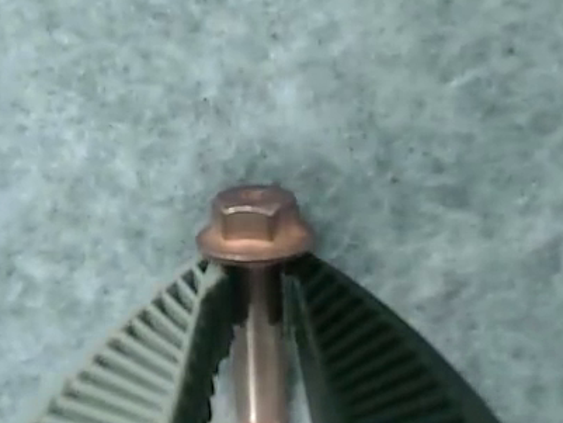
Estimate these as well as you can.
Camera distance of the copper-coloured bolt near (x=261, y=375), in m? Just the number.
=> 0.120
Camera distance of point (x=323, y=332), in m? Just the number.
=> 0.102
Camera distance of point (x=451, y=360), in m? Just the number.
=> 0.125
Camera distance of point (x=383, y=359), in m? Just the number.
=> 0.095
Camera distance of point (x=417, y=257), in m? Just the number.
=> 0.120
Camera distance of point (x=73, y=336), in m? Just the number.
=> 0.126
